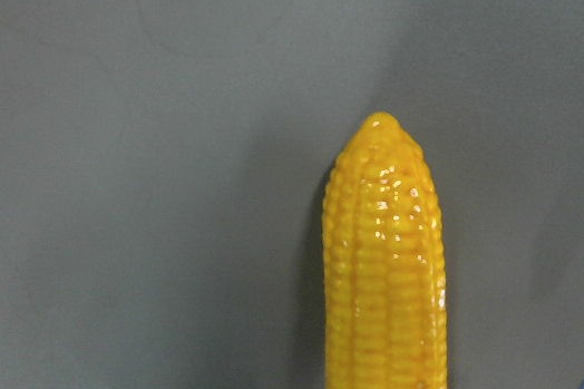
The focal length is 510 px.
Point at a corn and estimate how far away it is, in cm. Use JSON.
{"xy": [385, 274], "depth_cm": 14.8}
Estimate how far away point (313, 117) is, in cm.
18.1
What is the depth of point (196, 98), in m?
0.181
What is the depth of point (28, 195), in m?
0.187
